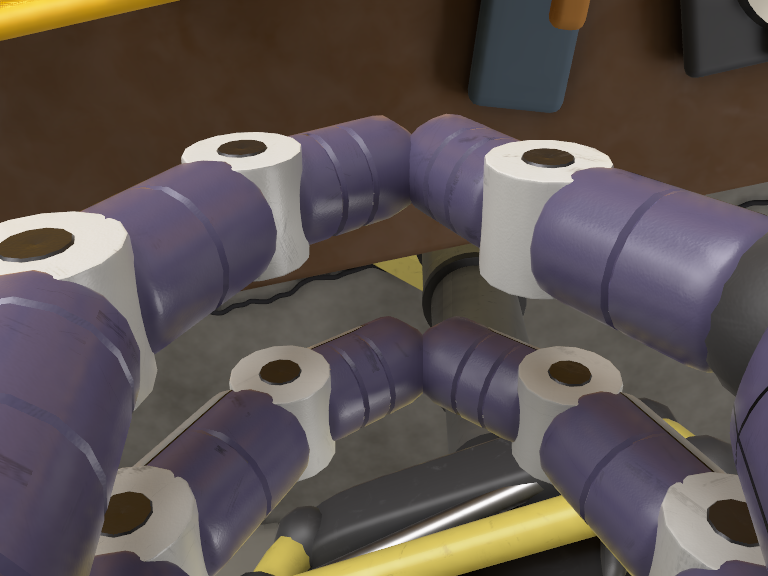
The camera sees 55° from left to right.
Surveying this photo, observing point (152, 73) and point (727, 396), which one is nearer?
point (152, 73)

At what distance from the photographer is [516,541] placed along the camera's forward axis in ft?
1.65

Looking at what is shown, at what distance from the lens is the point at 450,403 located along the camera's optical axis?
0.20 meters

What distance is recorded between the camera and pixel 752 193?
1.60 meters

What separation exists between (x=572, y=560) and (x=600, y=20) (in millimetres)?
470

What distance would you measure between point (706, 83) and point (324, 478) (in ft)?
5.24

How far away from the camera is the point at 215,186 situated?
0.465 ft

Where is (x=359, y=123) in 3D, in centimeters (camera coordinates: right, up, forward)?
(-0.6, 3.9, 17.6)

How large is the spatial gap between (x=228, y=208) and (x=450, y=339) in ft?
0.27

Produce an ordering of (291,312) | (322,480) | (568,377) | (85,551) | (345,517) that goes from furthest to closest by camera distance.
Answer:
(322,480), (291,312), (345,517), (568,377), (85,551)

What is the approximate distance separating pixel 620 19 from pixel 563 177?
23.99 inches

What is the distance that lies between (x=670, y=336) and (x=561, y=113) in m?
0.64

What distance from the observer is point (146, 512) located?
145 mm

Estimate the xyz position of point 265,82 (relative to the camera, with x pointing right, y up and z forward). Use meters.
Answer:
(-0.115, 0.199, 0.714)

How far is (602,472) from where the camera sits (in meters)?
0.16

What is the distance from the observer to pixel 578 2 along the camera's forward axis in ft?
1.65

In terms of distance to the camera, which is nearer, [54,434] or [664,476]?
[54,434]

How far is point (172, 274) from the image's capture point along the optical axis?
12.6 cm

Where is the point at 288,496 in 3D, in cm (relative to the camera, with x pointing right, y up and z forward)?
(-27.0, -58.9, 208.2)

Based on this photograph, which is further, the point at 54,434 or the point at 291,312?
the point at 291,312

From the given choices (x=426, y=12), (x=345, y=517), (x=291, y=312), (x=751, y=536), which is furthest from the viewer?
(x=291, y=312)

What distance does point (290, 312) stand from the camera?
5.847 feet

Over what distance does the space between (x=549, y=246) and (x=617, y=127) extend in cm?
63.8
